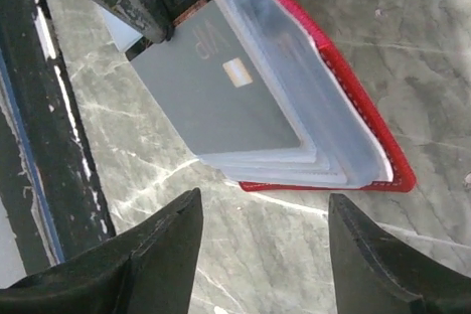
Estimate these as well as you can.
Q1. How far ahead, along the approach direction, is the grey card located at (195, 69) from the gripper fingers (millimeters)?
A1. ~31mm.

Q2. From the fingertips, how far forward (along the gripper axis) is the red card holder located at (404, 182) (millimeters)?
A2. ~17mm.

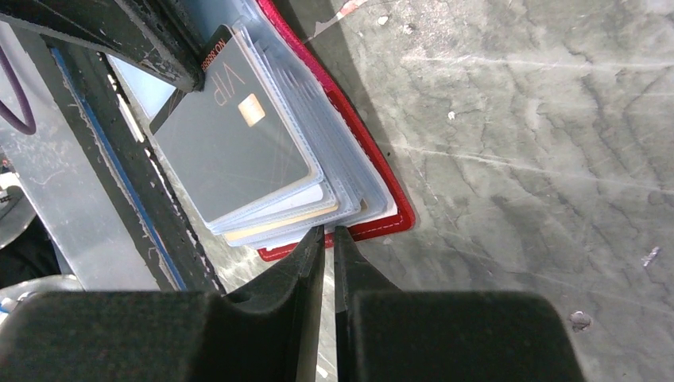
Q3. How far ahead, along the approach direction, is the grey card located at (232, 153) from the gripper fingers (millimeters)?
A3. ~15mm.

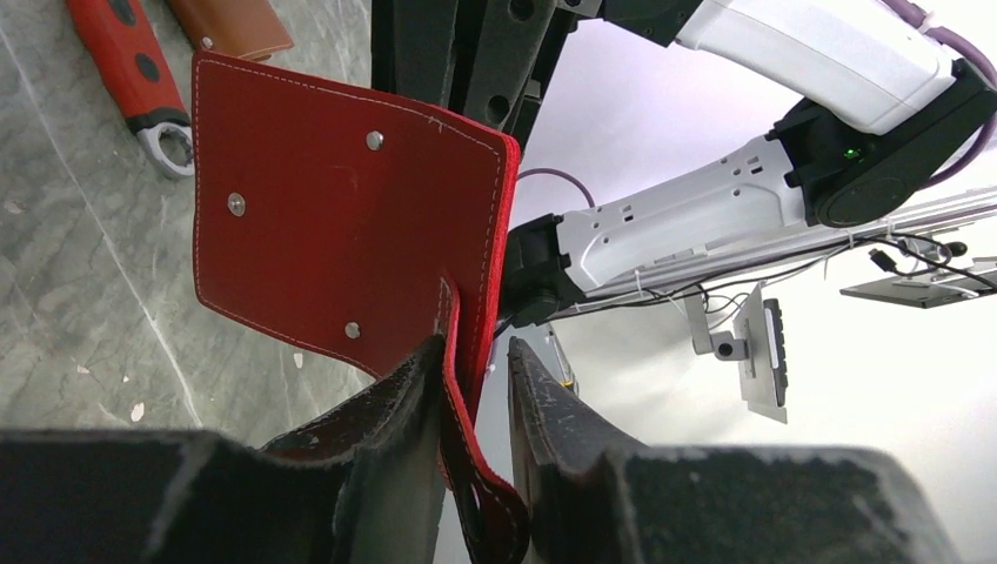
Q4. How far ahead, along the approach direction, is the red card holder located at (354, 182) from the gripper fingers (millimeters)?
A4. ~37mm.

